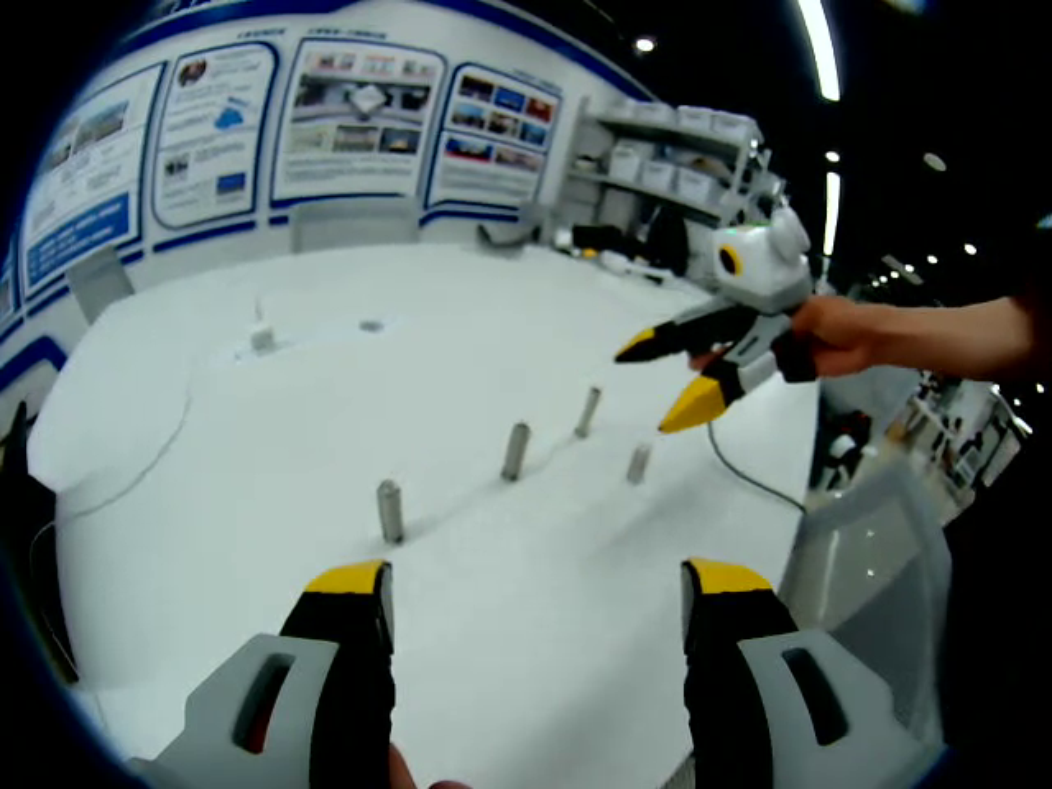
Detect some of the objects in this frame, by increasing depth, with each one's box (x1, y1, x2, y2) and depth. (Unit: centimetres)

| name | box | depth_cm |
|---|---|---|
| metal cylinder | [376, 480, 404, 544] | 19.2 |
| metal cylinder | [501, 422, 531, 482] | 27.1 |
| metal cylinder | [626, 444, 651, 485] | 33.5 |
| metal cylinder | [250, 322, 276, 355] | 33.8 |
| blue white poster | [427, 64, 561, 207] | 191.2 |
| white storage box | [676, 168, 722, 210] | 193.1 |
| white storage box | [608, 99, 639, 120] | 200.5 |
| white storage box | [641, 161, 677, 192] | 213.0 |
| white storage box | [608, 145, 643, 182] | 220.6 |
| metal shelving unit | [557, 99, 776, 232] | 277.8 |

